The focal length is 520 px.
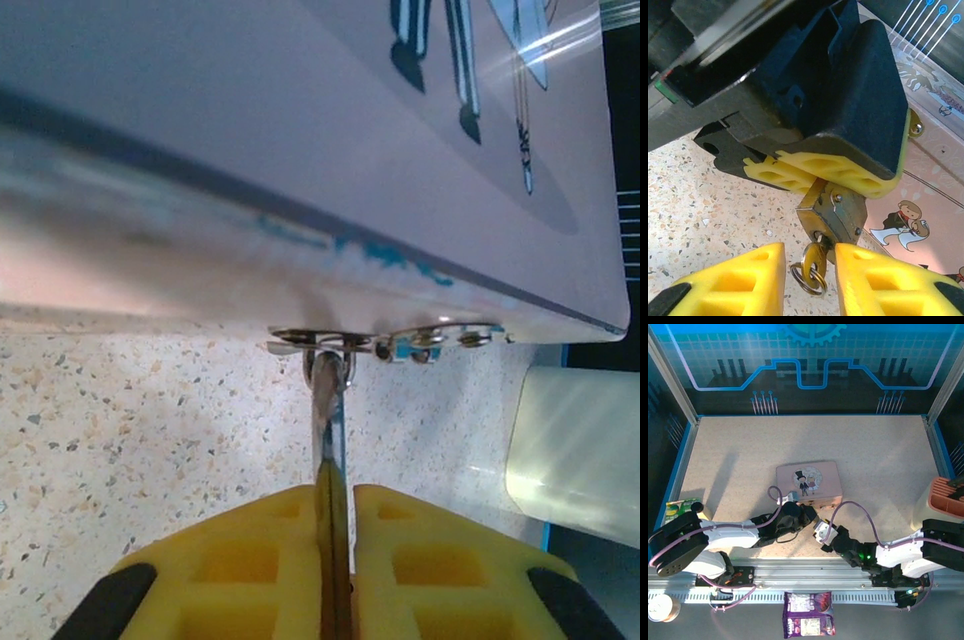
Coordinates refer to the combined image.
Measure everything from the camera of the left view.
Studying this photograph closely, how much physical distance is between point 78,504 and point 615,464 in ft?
1.25

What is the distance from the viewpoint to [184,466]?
161 mm

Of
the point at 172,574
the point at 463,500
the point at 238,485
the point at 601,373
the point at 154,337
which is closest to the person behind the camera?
the point at 172,574

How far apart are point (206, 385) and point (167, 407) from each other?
0.01m

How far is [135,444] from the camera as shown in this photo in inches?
5.75

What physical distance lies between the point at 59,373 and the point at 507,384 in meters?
0.36

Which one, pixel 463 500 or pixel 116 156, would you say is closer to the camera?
pixel 116 156

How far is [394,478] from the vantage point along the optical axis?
272 millimetres

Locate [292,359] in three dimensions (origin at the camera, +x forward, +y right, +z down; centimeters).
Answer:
(19.8, -1.0, 1.5)

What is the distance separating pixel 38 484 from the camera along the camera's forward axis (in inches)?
4.93

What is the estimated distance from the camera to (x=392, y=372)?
0.26 metres

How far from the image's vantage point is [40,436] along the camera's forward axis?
12.5 centimetres

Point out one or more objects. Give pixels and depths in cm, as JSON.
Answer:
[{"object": "pale translucent container", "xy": [639, 467], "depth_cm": 37.3}]

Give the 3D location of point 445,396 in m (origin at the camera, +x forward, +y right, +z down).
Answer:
(0.319, 0.078, 0.047)

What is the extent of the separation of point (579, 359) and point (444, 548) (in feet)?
2.09

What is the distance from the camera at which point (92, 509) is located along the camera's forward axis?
0.449 feet

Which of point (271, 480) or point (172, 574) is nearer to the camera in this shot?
point (172, 574)

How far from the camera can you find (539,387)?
1.453ft
